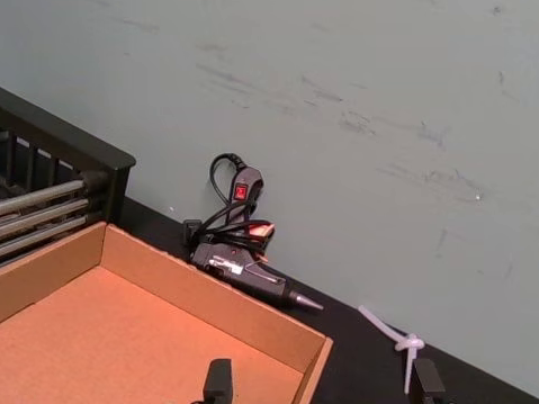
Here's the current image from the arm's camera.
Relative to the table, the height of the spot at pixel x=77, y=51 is 5 inches.
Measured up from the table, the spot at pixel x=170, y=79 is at 5 inches.
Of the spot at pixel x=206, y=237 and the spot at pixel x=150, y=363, the spot at pixel x=206, y=237 is higher.
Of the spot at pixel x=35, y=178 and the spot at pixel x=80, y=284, the spot at pixel x=35, y=178 is higher.
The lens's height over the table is 9 inches.
